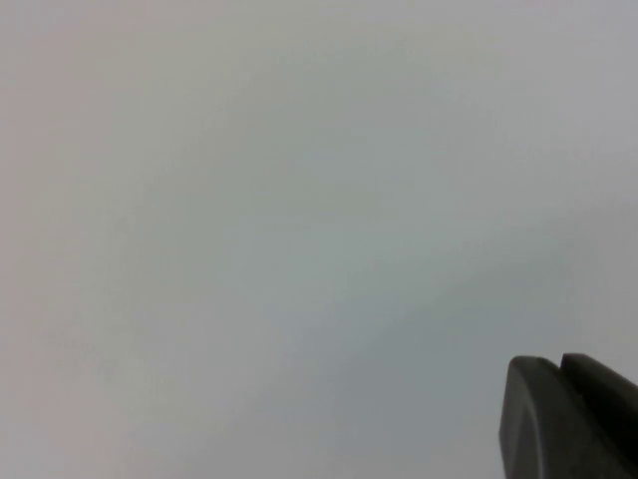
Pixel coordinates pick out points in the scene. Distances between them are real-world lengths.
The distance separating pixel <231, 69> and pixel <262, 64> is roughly 1.6 cm.
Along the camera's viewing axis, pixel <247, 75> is 31.1 cm out.
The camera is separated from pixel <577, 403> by 9.3 cm.
